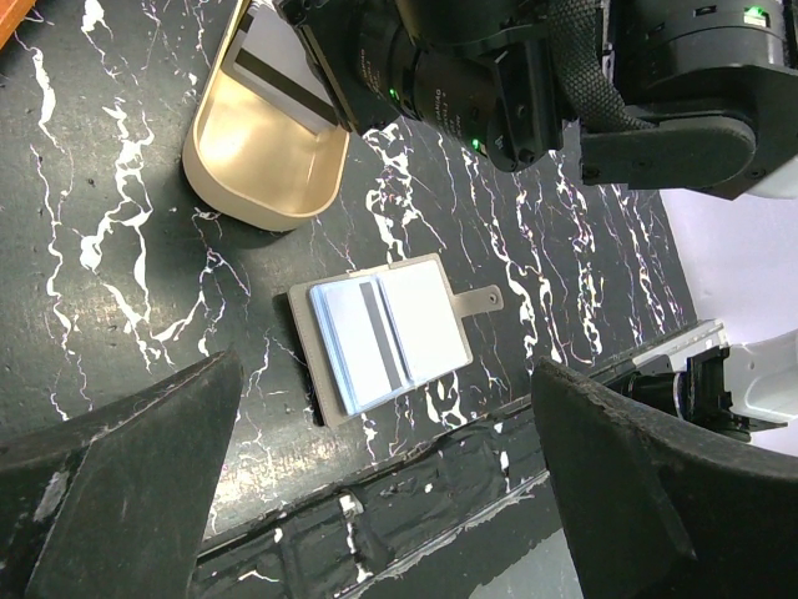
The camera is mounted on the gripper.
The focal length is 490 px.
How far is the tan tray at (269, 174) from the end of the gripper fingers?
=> About 25.5 cm.
